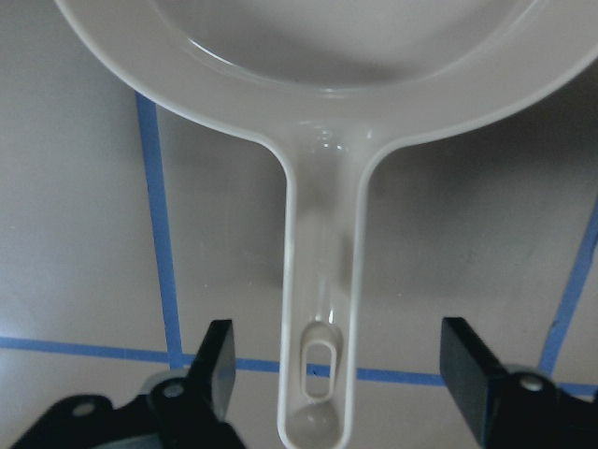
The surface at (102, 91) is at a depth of 21.9 cm.
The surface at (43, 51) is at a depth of 21.3 cm.
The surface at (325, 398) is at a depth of 18.7 cm.
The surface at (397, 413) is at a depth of 29.5 cm.
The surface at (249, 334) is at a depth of 27.6 cm.
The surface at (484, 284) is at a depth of 24.9 cm.
